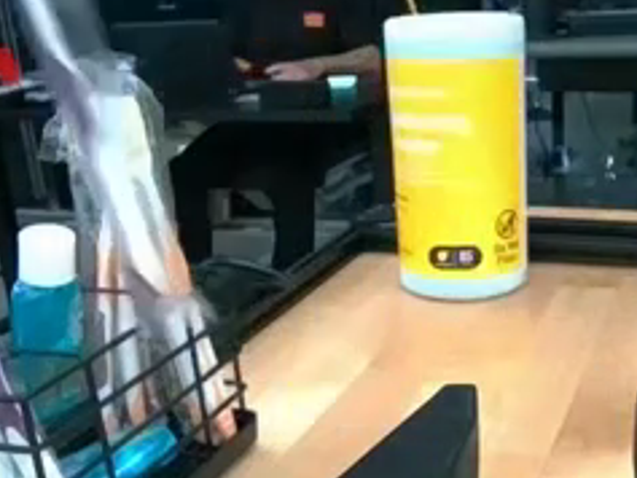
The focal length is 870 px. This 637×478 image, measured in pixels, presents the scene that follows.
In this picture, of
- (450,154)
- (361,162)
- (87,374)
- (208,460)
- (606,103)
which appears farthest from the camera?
(361,162)

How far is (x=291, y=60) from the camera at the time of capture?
2.731 meters

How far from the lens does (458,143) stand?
63.4cm

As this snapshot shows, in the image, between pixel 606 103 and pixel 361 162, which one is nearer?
pixel 606 103

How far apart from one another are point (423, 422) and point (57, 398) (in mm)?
340

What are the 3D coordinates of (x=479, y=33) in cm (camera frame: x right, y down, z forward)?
(11.6, -14.7, 61.7)

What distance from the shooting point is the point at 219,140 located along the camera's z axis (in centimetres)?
250.8

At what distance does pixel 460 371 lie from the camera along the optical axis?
559 mm

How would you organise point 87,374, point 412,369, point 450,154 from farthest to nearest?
1. point 450,154
2. point 412,369
3. point 87,374

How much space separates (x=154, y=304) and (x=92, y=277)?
0.032 metres

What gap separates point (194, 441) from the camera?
0.474 m

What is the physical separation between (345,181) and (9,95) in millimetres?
928

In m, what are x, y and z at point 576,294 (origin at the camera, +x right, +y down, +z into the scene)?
(0.204, 0.044, 0.668)

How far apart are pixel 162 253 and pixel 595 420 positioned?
0.253 meters

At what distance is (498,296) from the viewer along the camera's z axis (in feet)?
2.219

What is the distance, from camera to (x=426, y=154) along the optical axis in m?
0.648

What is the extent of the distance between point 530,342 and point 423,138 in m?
0.172

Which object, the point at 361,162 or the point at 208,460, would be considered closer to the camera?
the point at 208,460

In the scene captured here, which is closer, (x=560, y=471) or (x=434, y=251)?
(x=560, y=471)

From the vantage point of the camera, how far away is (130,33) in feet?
8.143

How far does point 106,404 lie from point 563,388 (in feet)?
0.872

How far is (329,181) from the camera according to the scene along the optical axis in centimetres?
244.3

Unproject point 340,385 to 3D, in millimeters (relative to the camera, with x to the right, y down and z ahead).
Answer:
(15, 93, 557)
